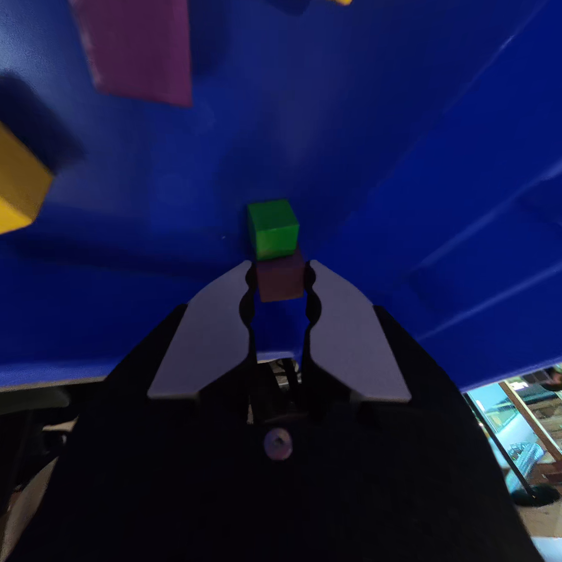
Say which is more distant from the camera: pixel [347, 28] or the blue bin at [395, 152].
blue bin at [395, 152]
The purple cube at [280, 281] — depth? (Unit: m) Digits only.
0.12
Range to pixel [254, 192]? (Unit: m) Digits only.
0.11
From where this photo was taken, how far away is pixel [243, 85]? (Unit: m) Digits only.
0.08
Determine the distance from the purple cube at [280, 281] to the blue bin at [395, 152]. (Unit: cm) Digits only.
9
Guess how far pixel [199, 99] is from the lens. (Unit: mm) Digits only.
78
